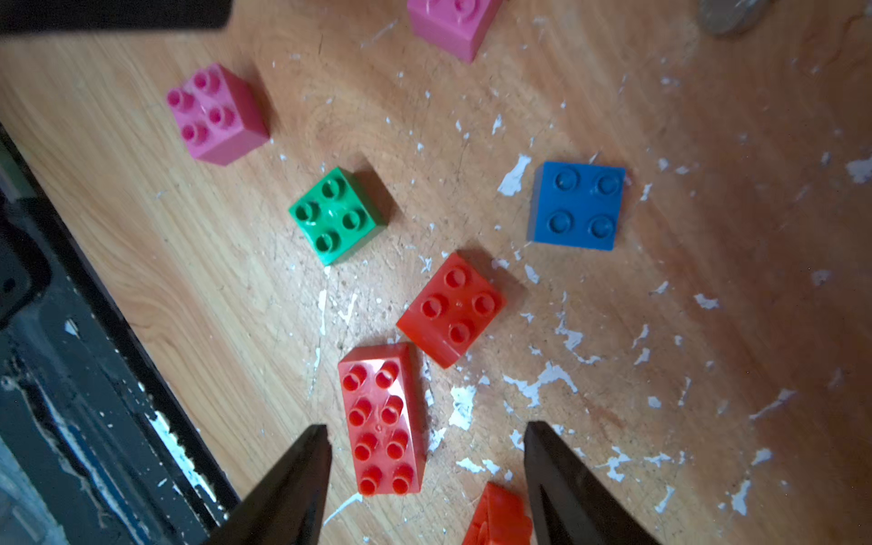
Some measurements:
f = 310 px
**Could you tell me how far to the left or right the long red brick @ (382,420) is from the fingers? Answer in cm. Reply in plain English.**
Measured sideways from the fingers, the position of the long red brick @ (382,420) is 2 cm to the left.

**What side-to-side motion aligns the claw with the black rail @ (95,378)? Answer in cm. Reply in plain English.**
Compared with the fingertips, the black rail @ (95,378) sits off to the side by 21 cm to the left.

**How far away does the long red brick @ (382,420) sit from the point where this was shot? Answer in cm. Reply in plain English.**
From the lens, the long red brick @ (382,420) is about 14 cm away.

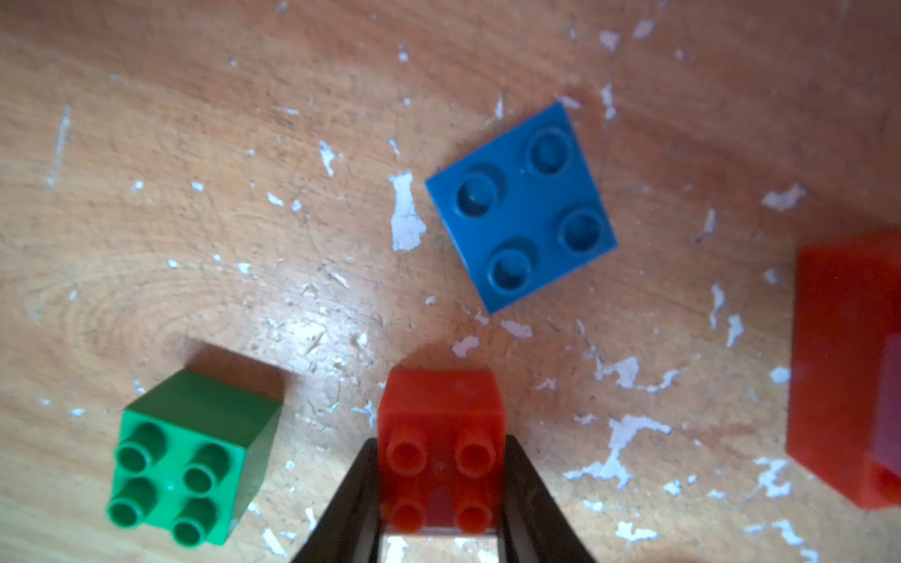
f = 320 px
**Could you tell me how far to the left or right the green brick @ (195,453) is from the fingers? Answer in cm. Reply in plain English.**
Measured sideways from the fingers, the position of the green brick @ (195,453) is 6 cm to the left.

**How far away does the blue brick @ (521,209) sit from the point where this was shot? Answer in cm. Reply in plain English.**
From the lens, the blue brick @ (521,209) is about 7 cm away.

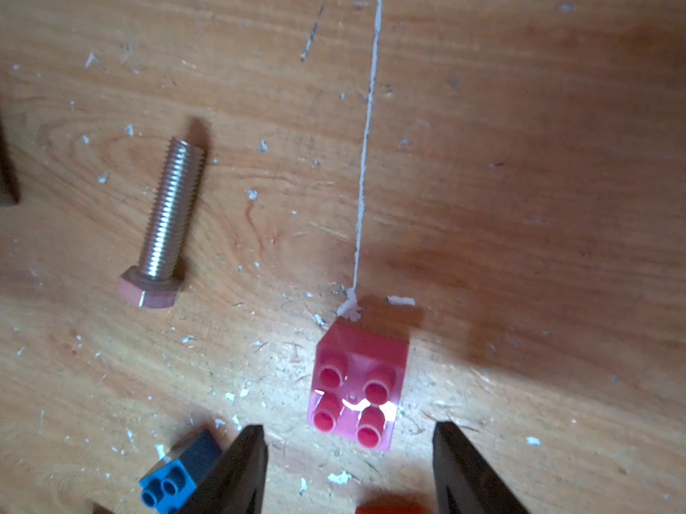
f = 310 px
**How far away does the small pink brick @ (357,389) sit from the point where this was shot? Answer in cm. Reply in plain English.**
From the lens, the small pink brick @ (357,389) is about 10 cm away.

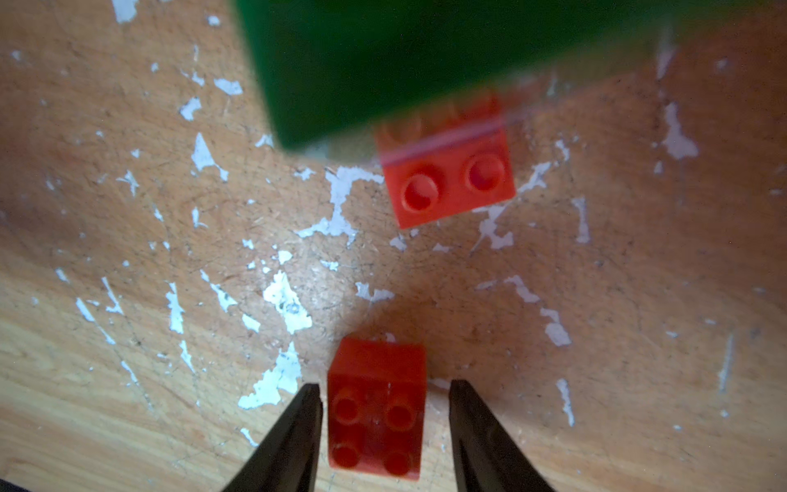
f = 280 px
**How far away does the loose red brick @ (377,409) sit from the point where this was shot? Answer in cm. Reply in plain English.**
From the lens, the loose red brick @ (377,409) is about 9 cm away.

